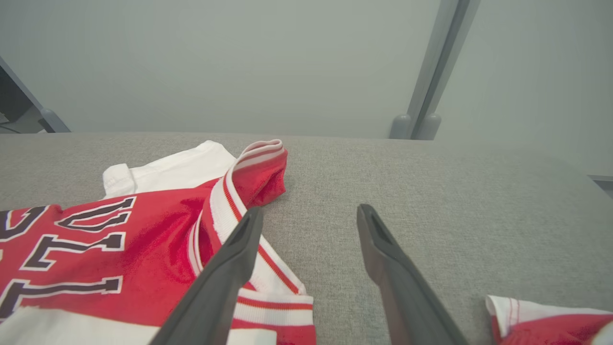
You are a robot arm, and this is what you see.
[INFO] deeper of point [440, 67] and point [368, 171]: point [440, 67]
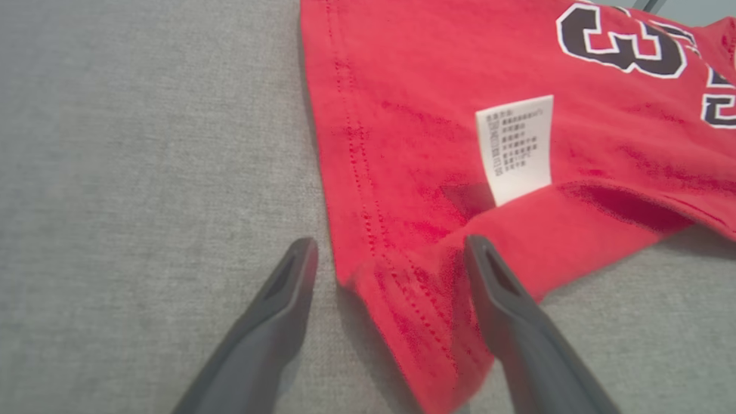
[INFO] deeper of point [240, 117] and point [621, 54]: point [621, 54]
